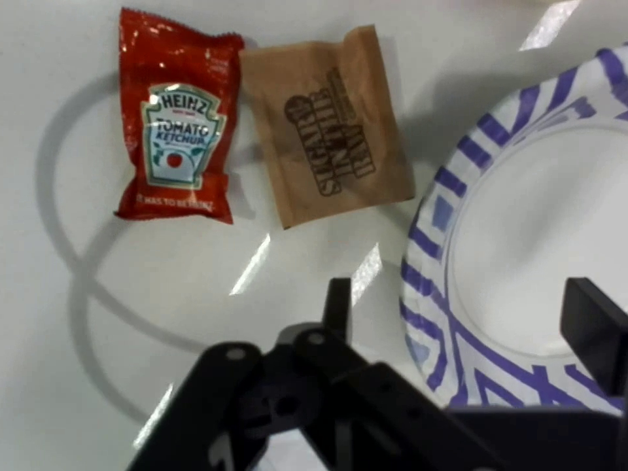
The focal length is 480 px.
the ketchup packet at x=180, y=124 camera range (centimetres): 16
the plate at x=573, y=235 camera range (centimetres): 20
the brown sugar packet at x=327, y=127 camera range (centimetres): 16
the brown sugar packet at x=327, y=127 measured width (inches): 2
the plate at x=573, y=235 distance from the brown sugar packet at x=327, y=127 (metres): 0.11
